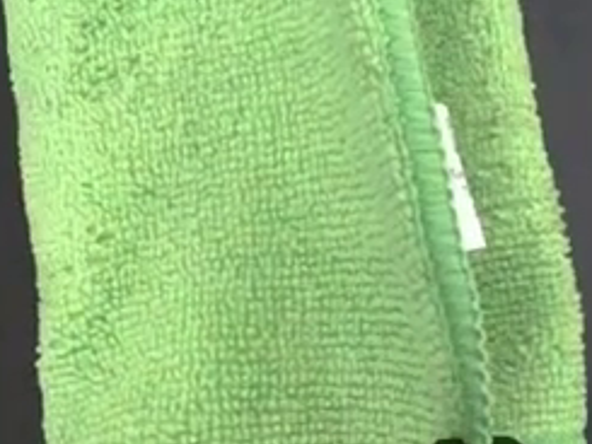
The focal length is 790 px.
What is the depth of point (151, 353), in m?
0.130
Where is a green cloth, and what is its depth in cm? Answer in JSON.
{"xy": [283, 334], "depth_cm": 13.0}
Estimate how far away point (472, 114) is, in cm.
13.9
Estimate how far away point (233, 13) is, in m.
0.136
